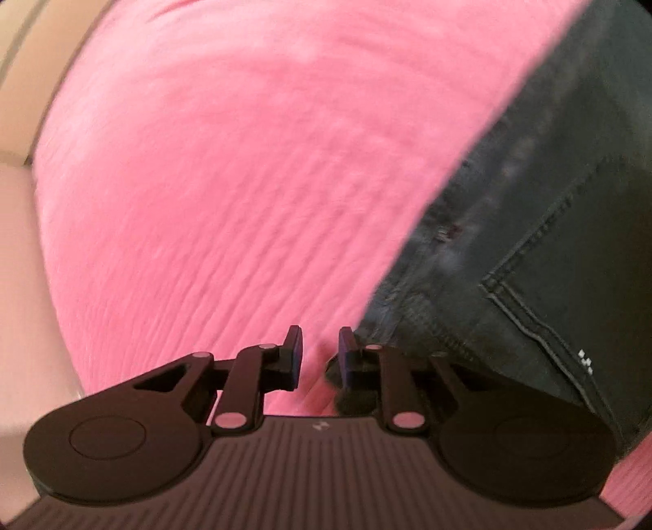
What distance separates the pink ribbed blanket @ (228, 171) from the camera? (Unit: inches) About 9.4 in.
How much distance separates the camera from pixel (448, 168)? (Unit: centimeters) About 16.7 cm.
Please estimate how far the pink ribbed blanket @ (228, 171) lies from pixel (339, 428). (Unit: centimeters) About 22.7 cm.
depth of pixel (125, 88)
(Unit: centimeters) About 37.4 cm.
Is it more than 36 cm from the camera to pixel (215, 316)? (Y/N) N.
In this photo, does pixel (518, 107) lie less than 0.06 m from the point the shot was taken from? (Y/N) N.
